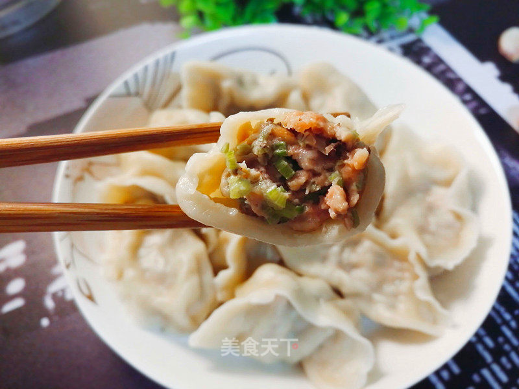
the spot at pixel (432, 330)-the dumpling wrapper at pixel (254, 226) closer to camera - the dumpling wrapper at pixel (254, 226)
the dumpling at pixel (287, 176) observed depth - 139 mm
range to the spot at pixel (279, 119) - 141 mm
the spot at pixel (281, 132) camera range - 139 mm
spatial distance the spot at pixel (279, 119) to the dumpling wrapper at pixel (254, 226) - 23 mm
